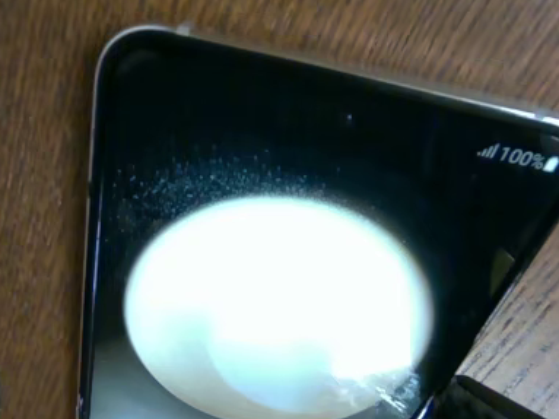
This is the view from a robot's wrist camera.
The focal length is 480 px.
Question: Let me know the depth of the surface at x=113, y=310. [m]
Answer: 0.088 metres, roughly.

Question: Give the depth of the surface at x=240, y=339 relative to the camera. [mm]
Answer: About 90 millimetres from the camera.

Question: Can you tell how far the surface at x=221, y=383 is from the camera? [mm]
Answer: Roughly 96 millimetres from the viewpoint.

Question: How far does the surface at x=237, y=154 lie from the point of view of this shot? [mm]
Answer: It's roughly 73 millimetres from the lens.

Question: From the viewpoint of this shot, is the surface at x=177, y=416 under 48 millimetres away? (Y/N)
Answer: N

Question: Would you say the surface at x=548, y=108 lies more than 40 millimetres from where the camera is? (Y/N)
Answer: Y

